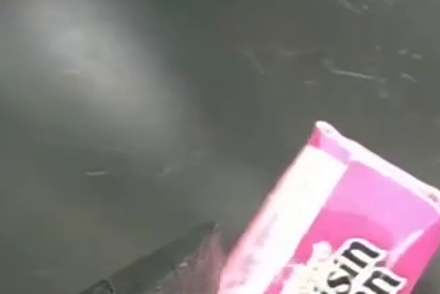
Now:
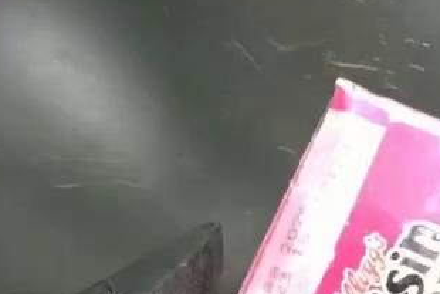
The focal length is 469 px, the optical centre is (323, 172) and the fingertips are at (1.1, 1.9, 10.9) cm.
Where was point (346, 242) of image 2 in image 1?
[302, 246]
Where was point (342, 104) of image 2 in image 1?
[317, 143]
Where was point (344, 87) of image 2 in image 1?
[321, 129]
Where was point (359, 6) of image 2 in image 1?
[358, 18]
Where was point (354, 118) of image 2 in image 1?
[323, 155]
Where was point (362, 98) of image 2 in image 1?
[334, 139]
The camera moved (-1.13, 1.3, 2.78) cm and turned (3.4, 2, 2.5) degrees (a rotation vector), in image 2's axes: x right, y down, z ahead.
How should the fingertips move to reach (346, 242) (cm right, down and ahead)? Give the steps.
In image 1: (302, 246)
Lens distortion: small
Corrected for the turn = (302, 246) rotated by (-3.4, -2, -2.5) degrees = (289, 276)
Disparity in x = 289 - 346 = -57 px
Pixels from centre = 289 - 323 = -34 px
Depth = (focal length · move right - pixels from centre · move ahead) / disparity = (469 · (-1.13) - (-34) · 2.78) / (-57) = (-529.97 - (-94.52)) / (-57) = -435.45 / (-57) = 7.6 cm
Right of the camera = (x - centre x) · depth / focal length = (346 - 323) · 7.6 / 469 = 0.4 cm
Down from the camera = (y - centre y) · depth / focal length = (242 - 172) · 7.6 / 469 = 1.1 cm
From the fingertips = (right, down, depth) - fingertips = (0.4, 1.1, 7.6) - (1.1, 1.9, 10.9) = (-0.7, -0.8, -3.3) cm
Would closing now pinch that exact spot? no
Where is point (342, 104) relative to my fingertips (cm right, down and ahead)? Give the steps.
In image 1: (317, 143)
Lens distortion: small
Corrected for the turn = (317, 143) rotated by (-3.4, -2, -2.5) degrees = (300, 171)
Disparity in y = 171 - 104 = 67 px
Pixels from centre = 171 - 172 = -1 px
Depth = (focal length · move down - pixels from centre · move ahead) / disparity = (469 · 1.3 - (-1) · 2.78) / 67 = (609.7 - (-2.78)) / 67 = 612.48 / 67 = 9.1 cm
Right of the camera = (x - centre x) · depth / focal length = (342 - 323) · 9.1 / 469 = 0.4 cm
Down from the camera = (y - centre y) · depth / focal length = (104 - 172) · 9.1 / 469 = -1.3 cm
From the fingertips = (right, down, depth) - fingertips = (0.4, -1.3, 9.1) - (1.1, 1.9, 10.9) = (-0.7, -3.2, -1.8) cm
Would closing now pinch that exact spot? no
